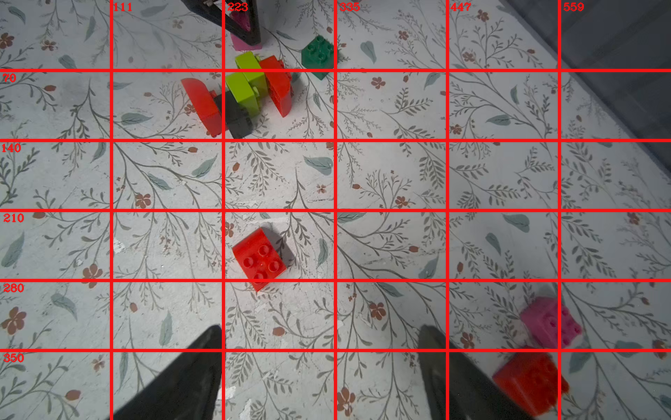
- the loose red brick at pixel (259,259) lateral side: Left.
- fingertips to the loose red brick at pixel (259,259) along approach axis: 106 millimetres.
